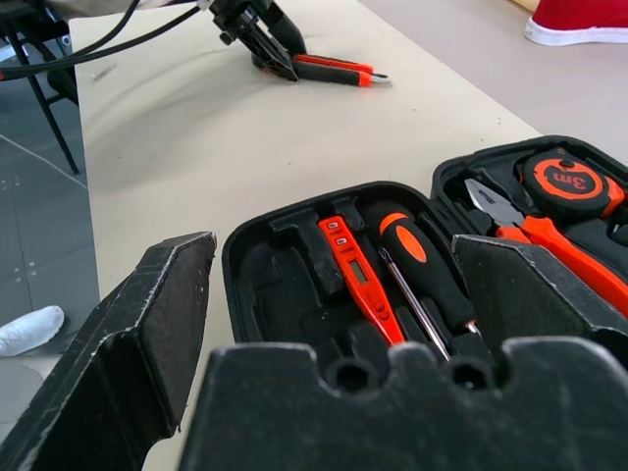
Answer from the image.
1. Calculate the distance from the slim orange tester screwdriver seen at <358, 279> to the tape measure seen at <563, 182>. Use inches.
They're about 6.5 in apart.
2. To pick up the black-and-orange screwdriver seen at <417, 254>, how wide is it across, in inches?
Probably around 1.0 in.
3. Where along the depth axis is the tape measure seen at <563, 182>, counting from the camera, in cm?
Somewhere near 26.7 cm.
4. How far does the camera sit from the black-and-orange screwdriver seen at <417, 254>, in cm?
About 23.3 cm.
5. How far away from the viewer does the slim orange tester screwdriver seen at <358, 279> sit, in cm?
Its depth is about 22.6 cm.
